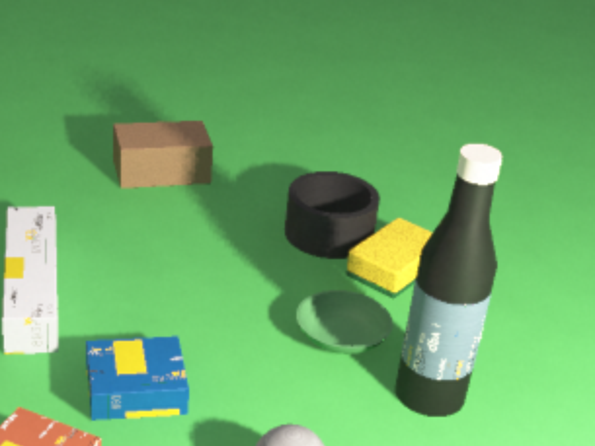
Check the photo: how much farther is pixel <412, 4> than pixel <519, 445>? Report lengths in millimetres. No need to be exact. Number only. Answer: 820
How far apart are pixel <326, 394> and pixel <566, 380> in real space, point to point? Report lengths in millimetres. No need to be exact. Number only. Answer: 215
Say the depth of pixel <326, 394>. Report lengths in millimetres. No need to be exact. Number only. Answer: 949
